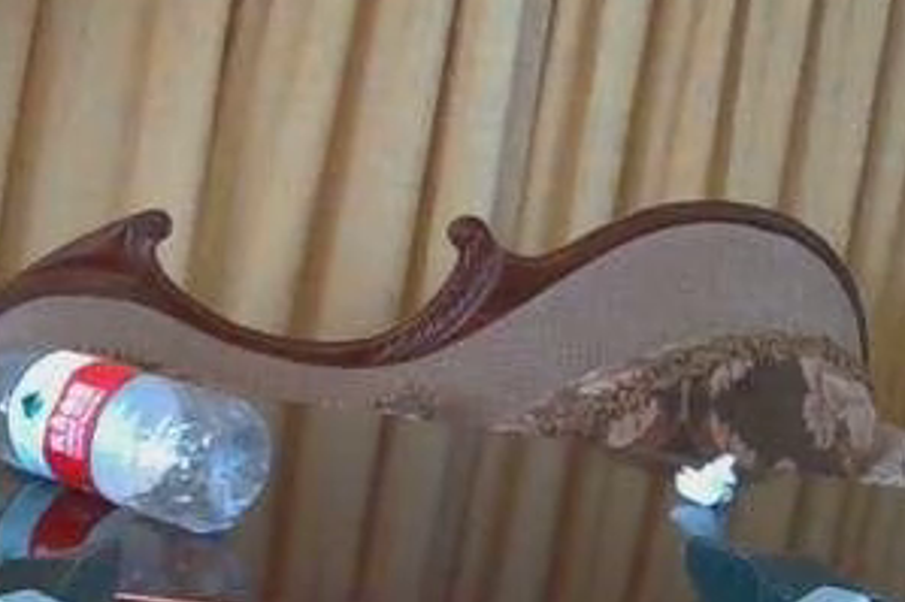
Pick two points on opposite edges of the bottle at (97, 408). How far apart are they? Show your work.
Physical size ≈ 6.1 cm
Opposite edges: (72, 486), (113, 363)
Size in the image = √((113 - 72)² + (486 - 363)²) = 130 px
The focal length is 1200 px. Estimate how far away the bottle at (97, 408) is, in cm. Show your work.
Distance = focal length × physical size / size in the image = 1200 × 6.1 / 130 = 56.3 cm
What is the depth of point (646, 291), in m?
2.146
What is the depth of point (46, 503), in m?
0.562
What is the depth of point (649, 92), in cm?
275.7
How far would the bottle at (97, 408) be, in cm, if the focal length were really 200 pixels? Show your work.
Distance = focal length × physical size / size in the image = 200 × 6.1 / 130 = 9.4 cm
